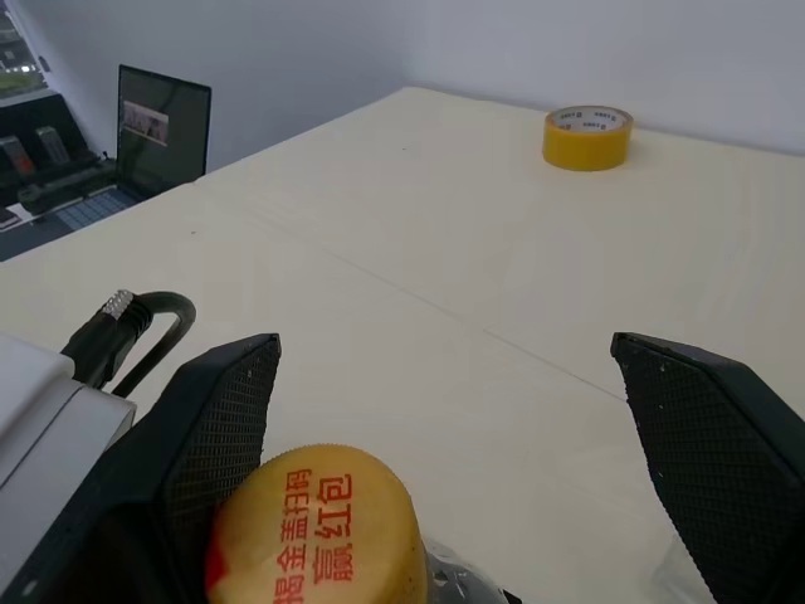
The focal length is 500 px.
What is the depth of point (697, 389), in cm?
7.5
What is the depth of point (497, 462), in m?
0.262
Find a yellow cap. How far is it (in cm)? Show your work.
Position in the image: (315, 529)
Opposite edges: (214, 524), (418, 524)
Size in pixels = 418 - 214 = 204 px
Real size ~ 2.8 cm
Depth = focal length * real size / size in pixels = 500 * 2.8 / 204 = 6.9 cm
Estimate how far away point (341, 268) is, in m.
0.413
